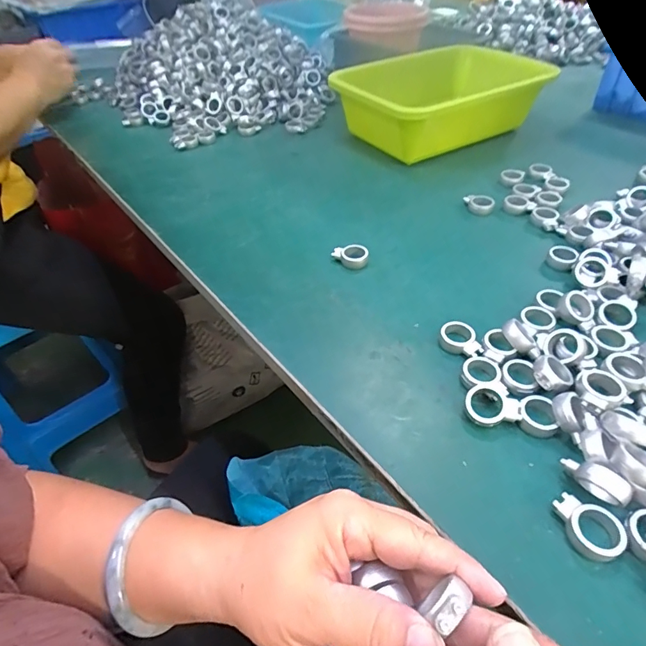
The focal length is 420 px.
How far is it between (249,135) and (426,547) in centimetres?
60.7

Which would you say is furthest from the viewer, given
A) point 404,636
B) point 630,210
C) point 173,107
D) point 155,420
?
point 155,420

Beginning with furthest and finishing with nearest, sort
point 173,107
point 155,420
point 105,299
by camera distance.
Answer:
point 155,420 > point 105,299 > point 173,107

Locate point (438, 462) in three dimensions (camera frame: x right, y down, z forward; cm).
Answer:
(7.0, 8.4, 25.4)

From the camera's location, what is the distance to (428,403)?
28.9 cm

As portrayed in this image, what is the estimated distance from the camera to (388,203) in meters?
0.477

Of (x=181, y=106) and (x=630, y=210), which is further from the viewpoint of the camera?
(x=181, y=106)

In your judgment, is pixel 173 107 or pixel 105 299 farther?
pixel 105 299

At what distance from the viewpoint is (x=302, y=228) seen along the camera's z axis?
0.441 meters

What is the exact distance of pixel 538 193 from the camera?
46.0 centimetres

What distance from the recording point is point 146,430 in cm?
106.2

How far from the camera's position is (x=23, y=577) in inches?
8.98

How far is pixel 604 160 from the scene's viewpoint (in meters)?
0.517

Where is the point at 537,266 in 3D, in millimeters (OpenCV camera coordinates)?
(197, -52, 386)

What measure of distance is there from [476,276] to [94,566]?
1.143 ft

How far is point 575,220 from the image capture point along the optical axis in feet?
1.357

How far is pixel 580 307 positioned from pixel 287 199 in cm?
32.6

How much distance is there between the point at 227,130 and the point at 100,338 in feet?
1.579

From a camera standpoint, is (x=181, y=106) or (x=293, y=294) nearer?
(x=293, y=294)

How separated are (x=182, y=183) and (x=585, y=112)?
0.602m

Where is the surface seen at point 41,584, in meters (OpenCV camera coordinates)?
(-0.152, 0.141, 0.228)

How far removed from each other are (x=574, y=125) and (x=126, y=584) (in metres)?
0.723

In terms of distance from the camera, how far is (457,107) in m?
0.491
